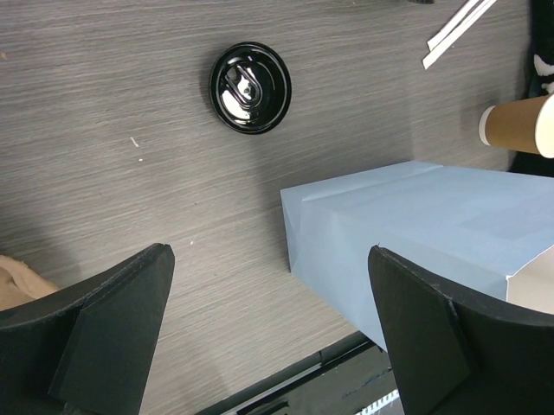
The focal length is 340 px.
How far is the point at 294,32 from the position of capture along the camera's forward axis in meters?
0.371

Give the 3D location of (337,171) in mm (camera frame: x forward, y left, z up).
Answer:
(433, -75, 48)

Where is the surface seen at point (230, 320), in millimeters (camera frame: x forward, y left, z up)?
(412, 57, -135)

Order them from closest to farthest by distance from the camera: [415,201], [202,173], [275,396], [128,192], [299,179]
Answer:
[415,201], [128,192], [202,173], [299,179], [275,396]

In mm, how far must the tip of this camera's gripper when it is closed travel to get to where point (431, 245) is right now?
118

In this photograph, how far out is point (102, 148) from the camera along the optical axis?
1.038 feet

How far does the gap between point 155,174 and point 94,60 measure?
113 mm

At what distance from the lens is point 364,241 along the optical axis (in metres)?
0.273

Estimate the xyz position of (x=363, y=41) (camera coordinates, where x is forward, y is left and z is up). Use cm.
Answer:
(40.9, -10.3, 20.3)

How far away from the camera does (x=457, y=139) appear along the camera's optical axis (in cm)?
51.2

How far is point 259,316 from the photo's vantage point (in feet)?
1.406

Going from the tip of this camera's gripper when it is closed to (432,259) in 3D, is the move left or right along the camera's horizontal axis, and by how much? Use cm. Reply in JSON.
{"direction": "right", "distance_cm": 10.0}

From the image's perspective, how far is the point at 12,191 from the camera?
29.4 cm

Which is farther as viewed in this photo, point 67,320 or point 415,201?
point 415,201

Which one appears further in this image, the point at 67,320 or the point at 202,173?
the point at 202,173

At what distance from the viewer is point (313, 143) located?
1.345 feet

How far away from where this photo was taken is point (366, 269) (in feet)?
0.917

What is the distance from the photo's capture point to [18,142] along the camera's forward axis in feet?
0.948

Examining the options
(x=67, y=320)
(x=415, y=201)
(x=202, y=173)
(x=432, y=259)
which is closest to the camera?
(x=67, y=320)

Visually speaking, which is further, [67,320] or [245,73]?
[245,73]

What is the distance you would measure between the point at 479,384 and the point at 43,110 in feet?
1.156

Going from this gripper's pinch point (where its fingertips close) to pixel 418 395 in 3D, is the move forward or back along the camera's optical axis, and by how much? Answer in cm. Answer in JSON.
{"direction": "back", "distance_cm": 5.0}

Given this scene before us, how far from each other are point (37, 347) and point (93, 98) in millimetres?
299

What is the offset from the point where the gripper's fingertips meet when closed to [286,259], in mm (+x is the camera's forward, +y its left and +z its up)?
(279, -15, -45)

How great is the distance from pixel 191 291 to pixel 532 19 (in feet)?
2.112

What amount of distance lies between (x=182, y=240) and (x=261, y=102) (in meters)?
0.171

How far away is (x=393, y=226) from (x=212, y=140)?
0.207 meters
